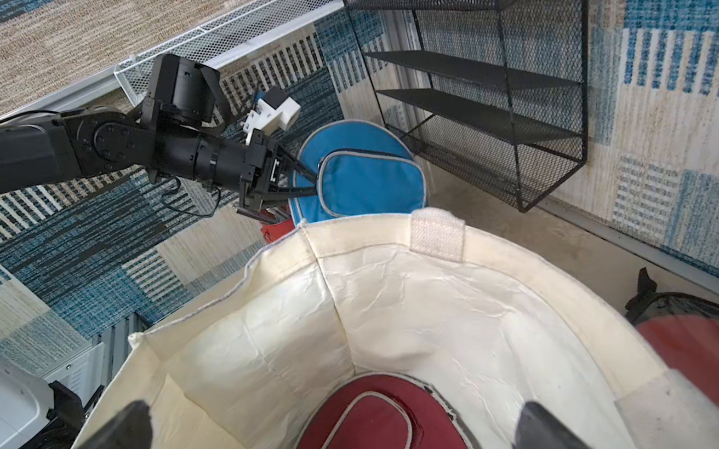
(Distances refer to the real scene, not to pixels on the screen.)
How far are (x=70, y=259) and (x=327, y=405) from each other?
579 millimetres

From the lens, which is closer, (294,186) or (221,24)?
(294,186)

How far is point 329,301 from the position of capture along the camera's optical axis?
31.4cm

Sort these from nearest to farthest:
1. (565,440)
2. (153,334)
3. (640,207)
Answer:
1. (565,440)
2. (153,334)
3. (640,207)

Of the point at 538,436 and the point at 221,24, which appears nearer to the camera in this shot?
the point at 538,436

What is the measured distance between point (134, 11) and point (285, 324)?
0.542 metres

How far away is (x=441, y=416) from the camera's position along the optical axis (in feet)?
1.160

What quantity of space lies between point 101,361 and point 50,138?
51.8 cm

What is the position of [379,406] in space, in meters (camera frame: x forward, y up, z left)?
(0.375, -0.170, -0.018)

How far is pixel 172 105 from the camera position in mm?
392

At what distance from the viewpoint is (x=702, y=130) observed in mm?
424

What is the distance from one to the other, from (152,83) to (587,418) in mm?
463

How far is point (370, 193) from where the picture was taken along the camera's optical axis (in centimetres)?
49.0

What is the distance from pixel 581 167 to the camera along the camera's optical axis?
0.541 meters

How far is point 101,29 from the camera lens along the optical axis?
1.759ft

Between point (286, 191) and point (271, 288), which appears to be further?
point (286, 191)

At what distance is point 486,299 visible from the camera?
0.878 feet

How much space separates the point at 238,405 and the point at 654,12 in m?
0.547

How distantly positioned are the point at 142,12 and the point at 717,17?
2.335ft

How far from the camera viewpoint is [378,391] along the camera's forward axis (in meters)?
0.384

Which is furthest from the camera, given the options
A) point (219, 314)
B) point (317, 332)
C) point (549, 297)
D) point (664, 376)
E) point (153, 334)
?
point (317, 332)

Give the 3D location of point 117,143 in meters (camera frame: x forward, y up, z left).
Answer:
(0.353, 0.076, 0.243)

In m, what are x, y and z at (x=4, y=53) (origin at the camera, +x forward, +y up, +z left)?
(0.493, 0.229, 0.513)
